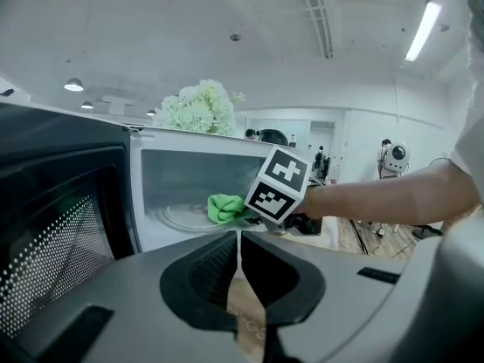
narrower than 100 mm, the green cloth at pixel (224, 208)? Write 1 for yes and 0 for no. 1
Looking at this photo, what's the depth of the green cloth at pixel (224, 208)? Estimated at 27.5 cm.
